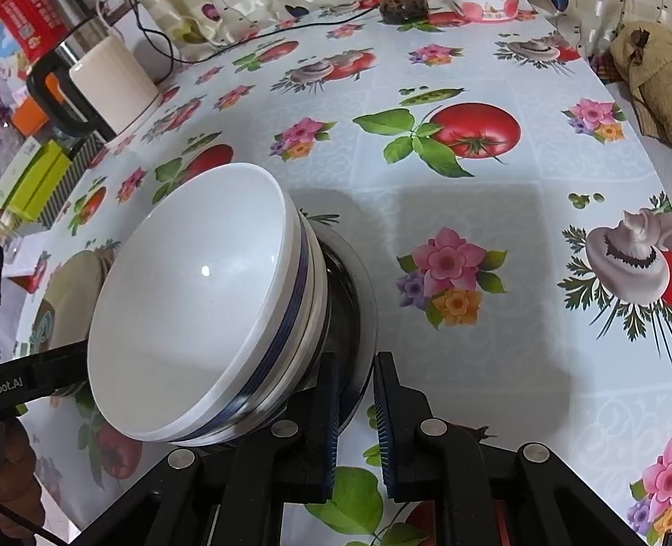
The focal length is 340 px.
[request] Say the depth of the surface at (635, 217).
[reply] approximately 13.8 cm
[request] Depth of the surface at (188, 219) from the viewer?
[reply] approximately 14.7 cm
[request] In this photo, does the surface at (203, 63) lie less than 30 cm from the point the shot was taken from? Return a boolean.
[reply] false
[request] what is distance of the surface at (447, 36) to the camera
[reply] approximately 29.4 cm
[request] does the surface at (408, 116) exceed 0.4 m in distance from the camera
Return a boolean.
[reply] false
